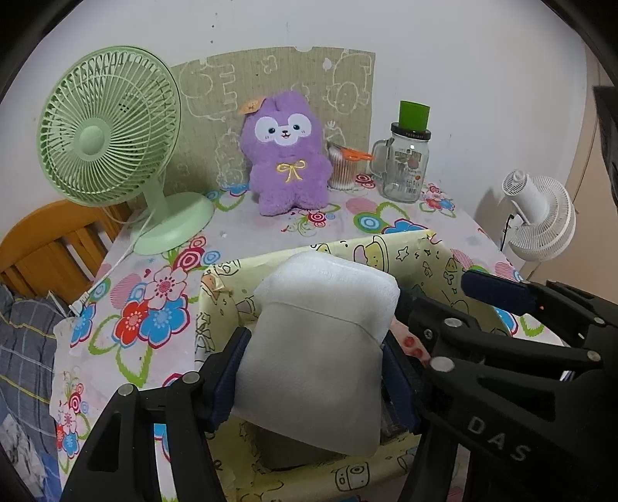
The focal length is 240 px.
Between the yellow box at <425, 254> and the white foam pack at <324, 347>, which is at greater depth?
the yellow box
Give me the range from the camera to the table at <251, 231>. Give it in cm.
35.2 centimetres
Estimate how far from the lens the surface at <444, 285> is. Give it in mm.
176 millimetres
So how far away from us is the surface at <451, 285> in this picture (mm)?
169 millimetres
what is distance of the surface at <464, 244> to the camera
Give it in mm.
328 millimetres
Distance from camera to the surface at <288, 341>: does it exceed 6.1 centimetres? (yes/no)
yes
